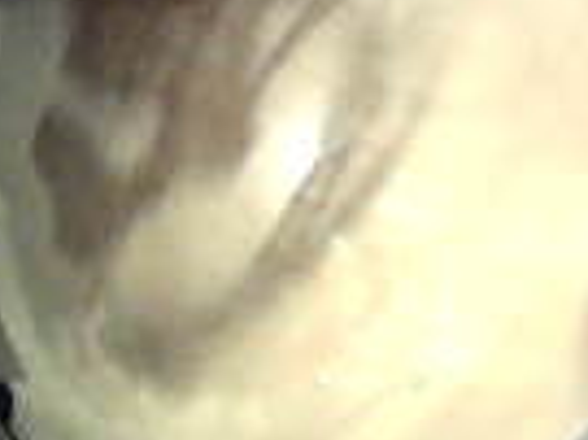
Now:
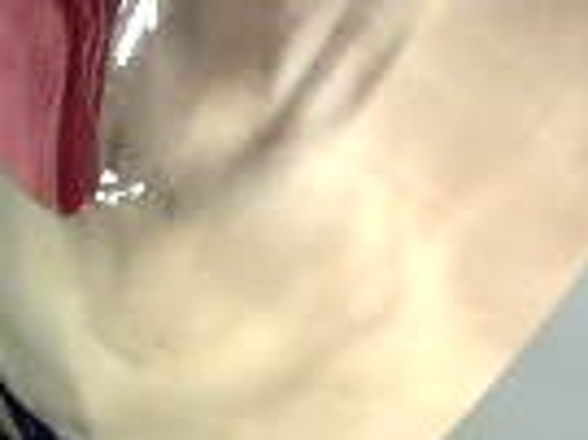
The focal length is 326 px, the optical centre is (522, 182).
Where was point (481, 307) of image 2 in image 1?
[576, 404]
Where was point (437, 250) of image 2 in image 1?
[566, 376]
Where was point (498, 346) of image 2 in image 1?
[575, 426]
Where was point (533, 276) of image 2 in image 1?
out of view
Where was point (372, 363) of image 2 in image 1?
out of view
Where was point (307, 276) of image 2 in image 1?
[485, 410]
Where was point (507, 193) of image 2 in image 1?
out of view
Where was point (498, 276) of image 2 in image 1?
out of view
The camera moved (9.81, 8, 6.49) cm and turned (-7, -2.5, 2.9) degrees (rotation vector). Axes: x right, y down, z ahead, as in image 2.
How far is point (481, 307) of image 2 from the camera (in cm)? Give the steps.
Match in image 1: (576, 404)
Lens distortion: too large to triangulate
Depth by eye ~ 21.3 cm
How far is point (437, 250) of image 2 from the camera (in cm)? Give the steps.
Match in image 1: (566, 376)
Lens distortion: too large to triangulate
Depth by eye ~ 17.6 cm
